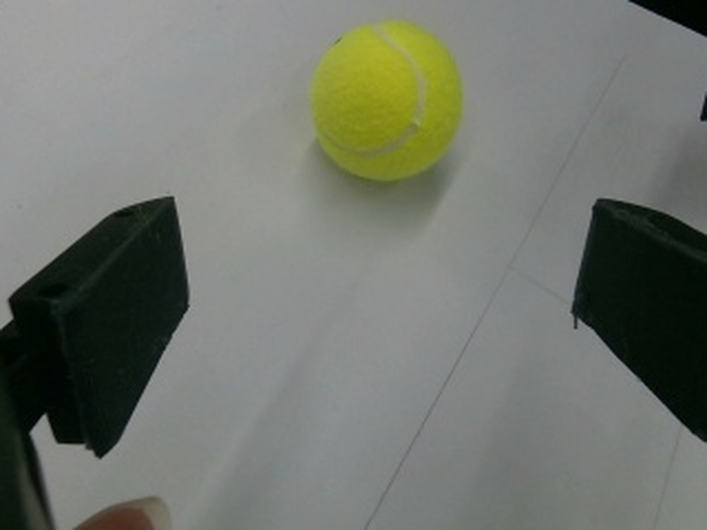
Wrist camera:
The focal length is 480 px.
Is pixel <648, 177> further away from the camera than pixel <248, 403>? yes
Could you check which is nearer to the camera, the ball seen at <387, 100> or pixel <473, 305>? the ball seen at <387, 100>
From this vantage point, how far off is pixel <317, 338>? 0.193 metres
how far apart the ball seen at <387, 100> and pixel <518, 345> 0.115 metres
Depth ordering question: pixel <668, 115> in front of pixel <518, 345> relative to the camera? no
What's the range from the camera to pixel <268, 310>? 0.196 metres
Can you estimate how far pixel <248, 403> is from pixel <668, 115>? 0.291 metres
